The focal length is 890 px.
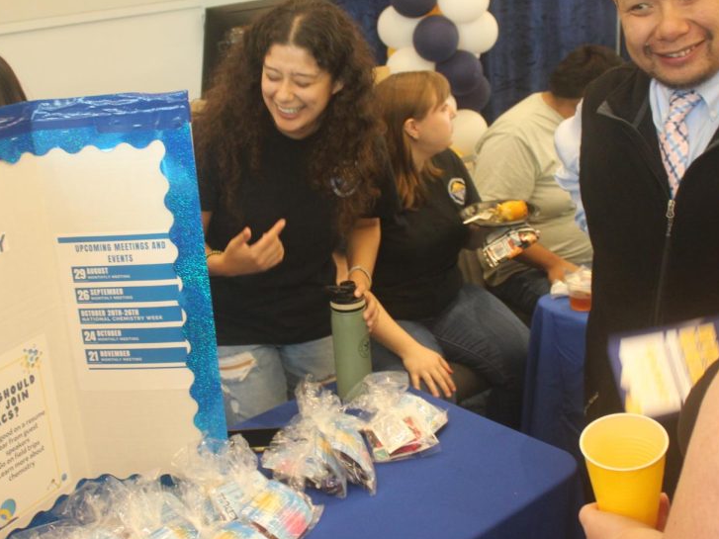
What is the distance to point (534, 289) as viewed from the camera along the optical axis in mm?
3359

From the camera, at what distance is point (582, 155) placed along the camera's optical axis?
185cm

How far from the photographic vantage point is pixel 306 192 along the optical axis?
2231 millimetres

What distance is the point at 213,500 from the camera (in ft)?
4.13

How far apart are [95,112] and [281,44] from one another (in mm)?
1025

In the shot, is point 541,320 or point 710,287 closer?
point 710,287

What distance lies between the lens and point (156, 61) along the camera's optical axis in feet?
14.6

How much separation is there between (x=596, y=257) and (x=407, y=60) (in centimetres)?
270

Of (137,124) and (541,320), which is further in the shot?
(541,320)

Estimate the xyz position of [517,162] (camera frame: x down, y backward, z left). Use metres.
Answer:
(-0.40, -3.32, -0.59)

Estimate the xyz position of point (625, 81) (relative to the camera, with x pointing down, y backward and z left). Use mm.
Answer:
(-381, -1806, -539)

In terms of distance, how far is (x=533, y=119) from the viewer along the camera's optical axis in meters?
3.36

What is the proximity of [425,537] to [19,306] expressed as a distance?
2.13ft

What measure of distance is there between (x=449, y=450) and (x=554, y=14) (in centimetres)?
438

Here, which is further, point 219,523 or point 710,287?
point 710,287

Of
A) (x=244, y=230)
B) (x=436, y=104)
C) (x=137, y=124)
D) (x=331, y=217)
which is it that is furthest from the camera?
(x=436, y=104)

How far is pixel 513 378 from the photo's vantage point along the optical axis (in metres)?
3.01

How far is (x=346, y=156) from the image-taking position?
223 centimetres

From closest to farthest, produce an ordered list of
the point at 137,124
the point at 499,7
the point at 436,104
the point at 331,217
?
1. the point at 137,124
2. the point at 331,217
3. the point at 436,104
4. the point at 499,7

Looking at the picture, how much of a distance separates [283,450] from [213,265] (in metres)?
0.72

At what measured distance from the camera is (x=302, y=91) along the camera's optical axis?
2.12 meters

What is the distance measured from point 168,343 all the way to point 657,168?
0.98 m

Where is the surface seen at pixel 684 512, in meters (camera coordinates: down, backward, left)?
(0.19, -0.69, -0.25)
